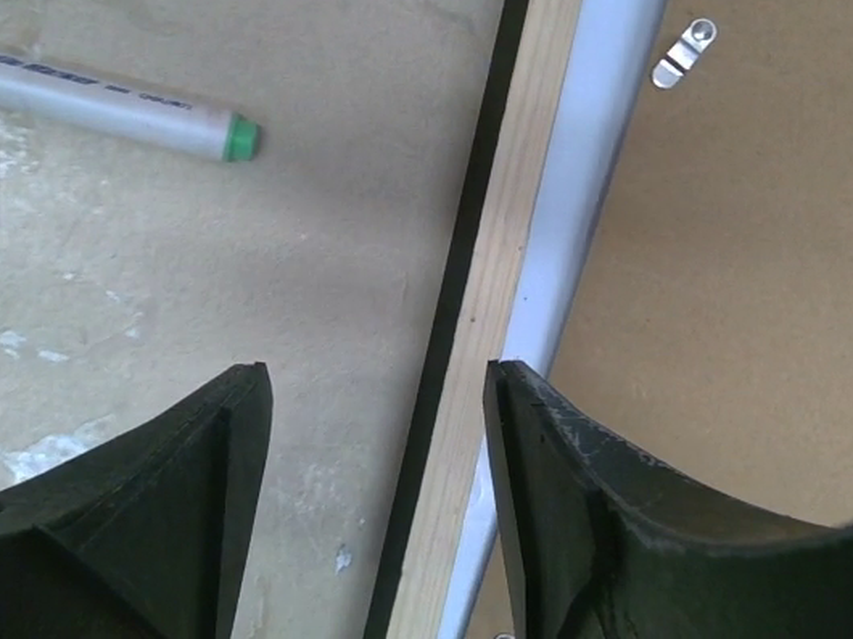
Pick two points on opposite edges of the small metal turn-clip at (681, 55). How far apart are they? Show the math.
Physical size ≈ 2.6 cm
Edge pixels: (658, 85), (710, 20)
Size in pixels = √((710 − 658)² + (85 − 20)²) = 83 px
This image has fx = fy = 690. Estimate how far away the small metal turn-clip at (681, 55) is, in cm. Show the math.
Depth = focal length × physical size / size in pixels = 690 × 2.6 / 83 = 21.6 cm
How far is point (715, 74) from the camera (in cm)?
21.6
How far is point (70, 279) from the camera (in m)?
0.179
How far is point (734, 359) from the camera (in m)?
0.226
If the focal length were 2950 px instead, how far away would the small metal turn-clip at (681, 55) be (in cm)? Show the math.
Depth = focal length × physical size / size in pixels = 2950 × 2.6 / 83 = 92.4 cm
